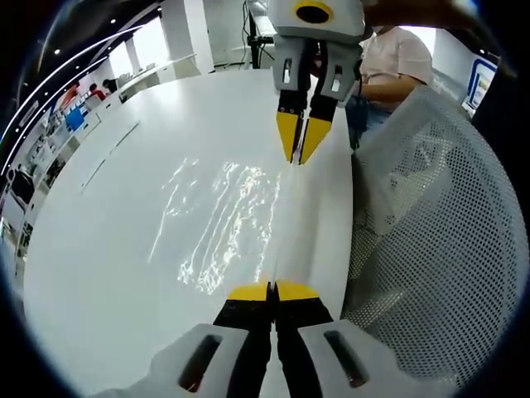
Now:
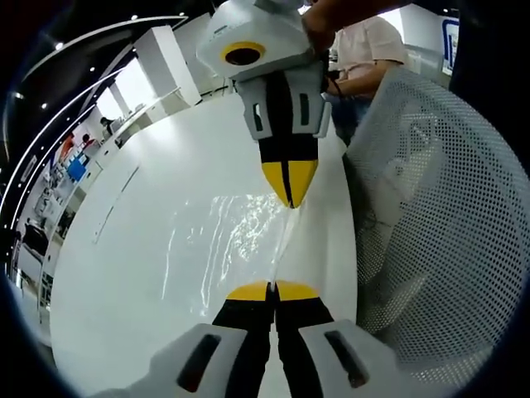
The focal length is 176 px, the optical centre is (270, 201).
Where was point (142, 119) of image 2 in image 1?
[150, 78]
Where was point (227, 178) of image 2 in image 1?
[232, 149]
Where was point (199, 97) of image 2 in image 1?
[212, 67]
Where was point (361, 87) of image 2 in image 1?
[379, 94]
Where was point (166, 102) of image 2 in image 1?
[178, 66]
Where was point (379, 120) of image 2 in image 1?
[396, 129]
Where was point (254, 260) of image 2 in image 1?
[250, 236]
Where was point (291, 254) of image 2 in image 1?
[287, 236]
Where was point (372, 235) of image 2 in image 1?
[366, 234]
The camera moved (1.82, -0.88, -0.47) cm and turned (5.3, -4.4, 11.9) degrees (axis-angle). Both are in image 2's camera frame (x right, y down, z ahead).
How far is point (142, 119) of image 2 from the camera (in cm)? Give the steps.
In image 1: (150, 78)
Lens distortion: too large to triangulate
Depth ≈ 228.9 cm
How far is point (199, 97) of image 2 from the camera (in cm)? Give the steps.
In image 1: (212, 67)
Lens distortion: too large to triangulate
Depth ≈ 389.2 cm
